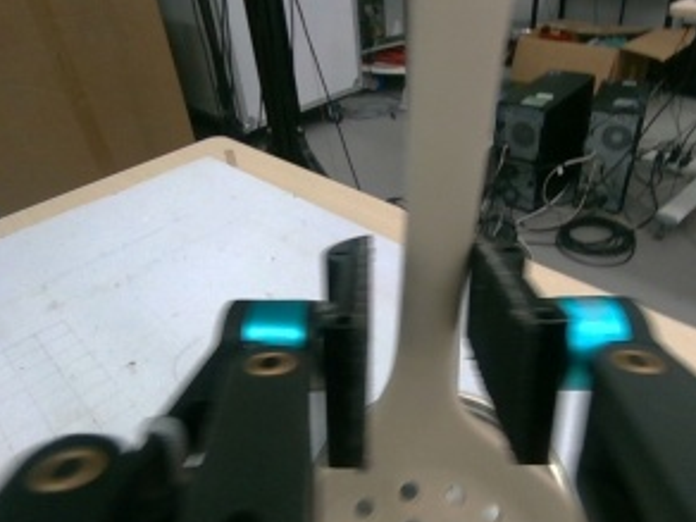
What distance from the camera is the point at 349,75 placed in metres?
2.649

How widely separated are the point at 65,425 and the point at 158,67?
6.088 feet

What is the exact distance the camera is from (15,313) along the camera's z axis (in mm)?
462

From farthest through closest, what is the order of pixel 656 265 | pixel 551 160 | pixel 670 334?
pixel 551 160 → pixel 656 265 → pixel 670 334

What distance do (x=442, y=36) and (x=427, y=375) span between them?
0.072 metres

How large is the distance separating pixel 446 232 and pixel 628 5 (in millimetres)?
3314

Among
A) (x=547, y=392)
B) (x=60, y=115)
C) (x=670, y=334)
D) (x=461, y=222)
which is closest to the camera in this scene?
(x=547, y=392)

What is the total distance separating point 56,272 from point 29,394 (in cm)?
16.3

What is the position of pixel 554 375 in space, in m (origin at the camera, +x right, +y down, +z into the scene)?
(0.031, 0.017, 0.077)

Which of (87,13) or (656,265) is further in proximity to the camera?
(87,13)

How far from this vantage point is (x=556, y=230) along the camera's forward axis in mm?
1642

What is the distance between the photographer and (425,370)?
0.388 ft

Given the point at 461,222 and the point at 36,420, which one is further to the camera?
the point at 36,420

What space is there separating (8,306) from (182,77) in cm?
207.7

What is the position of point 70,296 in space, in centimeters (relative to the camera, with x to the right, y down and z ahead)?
(-25.0, 3.2, 47.4)

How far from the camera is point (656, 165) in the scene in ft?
6.029

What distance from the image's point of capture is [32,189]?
6.102 ft

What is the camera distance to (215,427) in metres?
0.061

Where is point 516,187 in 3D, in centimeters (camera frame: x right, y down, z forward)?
(56.5, -24.8, 171.7)

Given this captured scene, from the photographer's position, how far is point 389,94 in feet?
9.480

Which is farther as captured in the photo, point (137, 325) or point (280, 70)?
point (280, 70)

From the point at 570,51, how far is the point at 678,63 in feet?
1.560

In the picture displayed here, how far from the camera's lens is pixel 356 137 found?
7.949 feet
